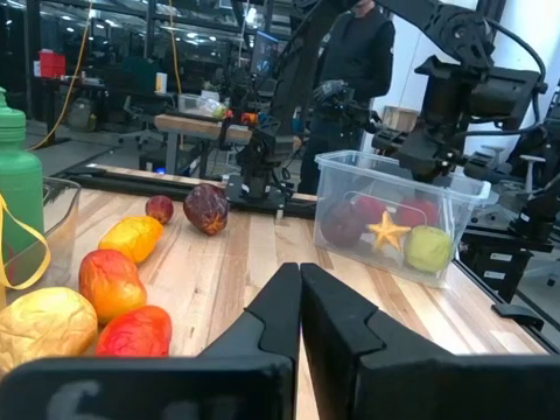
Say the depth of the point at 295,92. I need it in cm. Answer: approximately 68.5 cm
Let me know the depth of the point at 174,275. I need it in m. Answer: approximately 0.478 m
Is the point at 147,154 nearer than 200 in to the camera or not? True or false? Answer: true
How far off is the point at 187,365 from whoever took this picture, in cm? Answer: approximately 3.4 cm
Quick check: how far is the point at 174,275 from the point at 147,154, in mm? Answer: approximately 3087 mm
